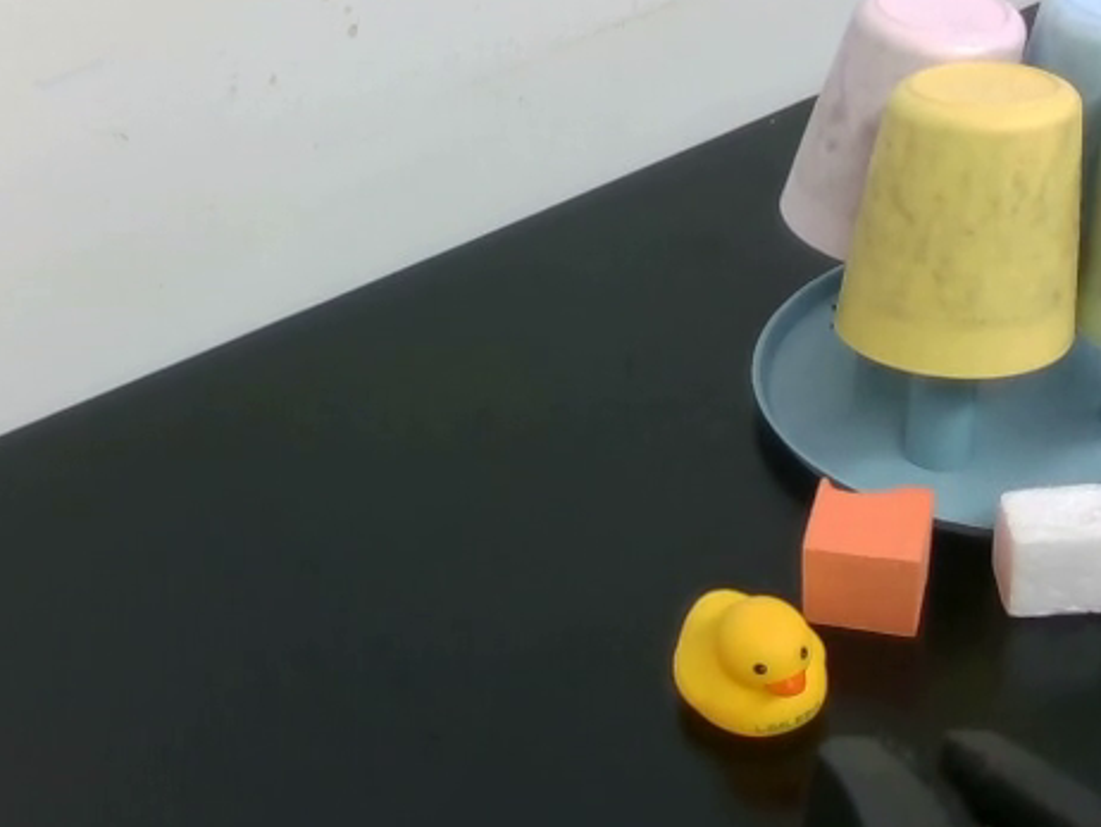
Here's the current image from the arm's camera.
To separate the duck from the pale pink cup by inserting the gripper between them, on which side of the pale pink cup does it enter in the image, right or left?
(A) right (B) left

B

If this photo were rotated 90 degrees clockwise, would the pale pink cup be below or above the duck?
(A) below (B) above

A

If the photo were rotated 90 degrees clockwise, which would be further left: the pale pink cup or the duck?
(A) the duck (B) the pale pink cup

A

